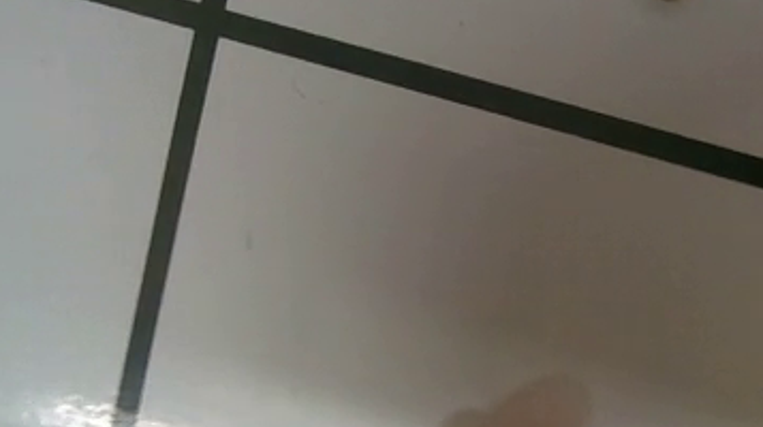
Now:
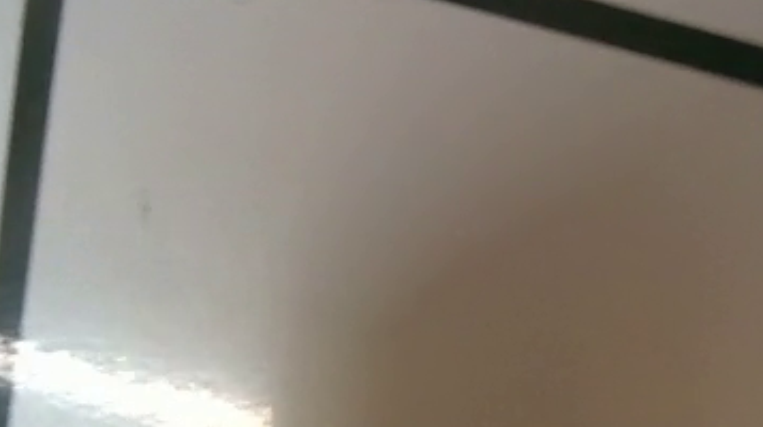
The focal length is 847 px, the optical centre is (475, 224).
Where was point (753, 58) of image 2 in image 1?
[672, 144]
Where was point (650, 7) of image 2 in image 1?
[600, 108]
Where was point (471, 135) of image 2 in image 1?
[476, 195]
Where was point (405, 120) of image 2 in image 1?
[430, 184]
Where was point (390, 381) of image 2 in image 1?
[415, 374]
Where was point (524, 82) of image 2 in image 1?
[513, 158]
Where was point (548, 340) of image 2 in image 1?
[530, 345]
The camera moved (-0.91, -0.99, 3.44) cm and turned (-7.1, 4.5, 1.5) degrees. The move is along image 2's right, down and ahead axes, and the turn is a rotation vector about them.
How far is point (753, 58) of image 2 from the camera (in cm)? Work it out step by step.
Same point in image 1: (672, 144)
Lens distortion: small
Without the rotation = (672, 144) rotated by (7.1, -4.5, -1.5) degrees = (603, 34)
Parallax in x = 603 - 753 = -150 px
Pixels from centre = 603 - 475 = 128 px
Depth = (focal length * move right - pixels from centre * move ahead) / parallax = (847 * (-0.91) - 128 * 3.44) / (-150) = (-770.77 - 440.32) / (-150) = -1211.09 / (-150) = 8.1 cm
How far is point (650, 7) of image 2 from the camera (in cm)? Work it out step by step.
Same point in image 1: (600, 108)
Lens distortion: small
Without the rotation = (600, 108) rotated by (7.1, -4.5, -1.5) degrees = (530, -2)
Parallax in x = 530 - 650 = -120 px
Pixels from centre = 530 - 475 = 55 px
Depth = (focal length * move right - pixels from centre * move ahead) / parallax = (847 * (-0.91) - 55 * 3.44) / (-120) = (-770.77 - 189.2) / (-120) = -959.97 / (-120) = 8.0 cm
